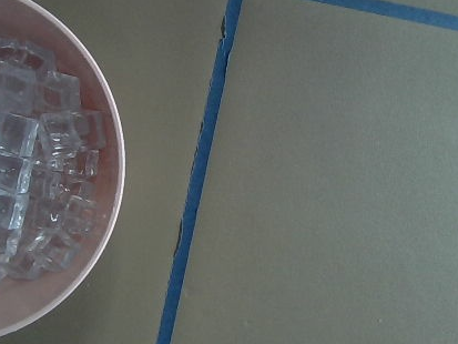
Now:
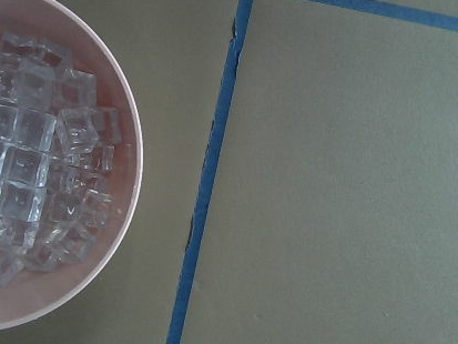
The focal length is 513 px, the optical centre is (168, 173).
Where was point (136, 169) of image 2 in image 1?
[119, 175]
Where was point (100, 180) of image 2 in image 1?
[85, 185]
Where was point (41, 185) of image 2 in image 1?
[23, 192]
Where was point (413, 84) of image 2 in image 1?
[407, 85]
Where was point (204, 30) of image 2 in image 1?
[192, 30]
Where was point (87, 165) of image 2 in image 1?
[71, 170]
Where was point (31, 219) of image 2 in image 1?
[13, 226]
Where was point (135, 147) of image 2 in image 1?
[118, 152]
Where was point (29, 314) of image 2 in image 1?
[10, 325]
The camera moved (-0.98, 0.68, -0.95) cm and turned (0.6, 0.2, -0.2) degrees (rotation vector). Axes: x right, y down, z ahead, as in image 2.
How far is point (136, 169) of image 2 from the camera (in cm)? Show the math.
Same point in image 1: (119, 175)
Lens distortion: small
Corrected for the turn = (119, 175) rotated by (-0.6, -0.2, 0.2) degrees = (117, 180)
Shift in x = 117 - 136 = -19 px
Pixels from centre = 117 - 168 = -51 px
Depth = (focal length · move right - pixels from centre · move ahead) / shift = (513 · (-0.98) - (-51) · (-0.95)) / (-19) = (-502.74 - 48.45) / (-19) = -551.19 / (-19) = 29.0 cm
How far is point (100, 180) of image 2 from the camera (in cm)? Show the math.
Same point in image 1: (85, 185)
Lens distortion: small
Corrected for the turn = (85, 185) rotated by (-0.6, -0.2, 0.2) degrees = (83, 190)
Shift in x = 83 - 100 = -17 px
Pixels from centre = 83 - 168 = -85 px
Depth = (focal length · move right - pixels from centre · move ahead) / shift = (513 · (-0.98) - (-85) · (-0.95)) / (-17) = (-502.74 - 80.75) / (-17) = -583.49 / (-17) = 34.3 cm
